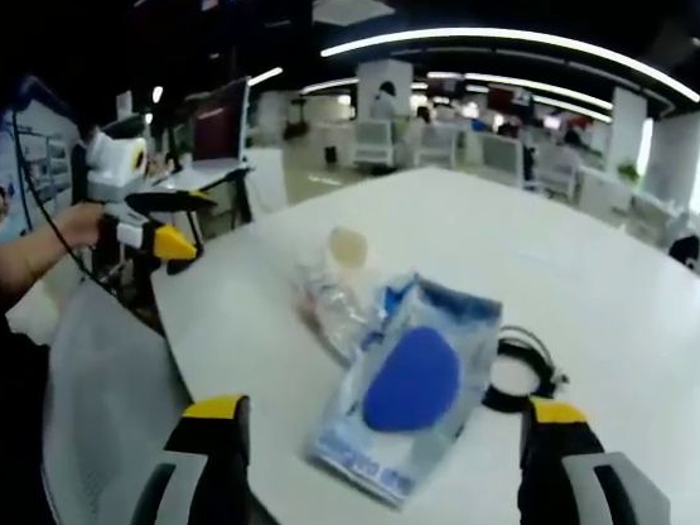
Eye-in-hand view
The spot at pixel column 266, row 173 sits 196 cm from the camera.
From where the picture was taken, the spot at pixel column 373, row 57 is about 434 cm away.
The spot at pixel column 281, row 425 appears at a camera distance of 23 cm.
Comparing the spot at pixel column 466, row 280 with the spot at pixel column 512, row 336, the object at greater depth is the spot at pixel column 466, row 280.
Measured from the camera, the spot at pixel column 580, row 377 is 22 cm away.
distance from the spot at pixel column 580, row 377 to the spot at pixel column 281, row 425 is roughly 36 cm
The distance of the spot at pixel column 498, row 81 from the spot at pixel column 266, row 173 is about 514 cm.
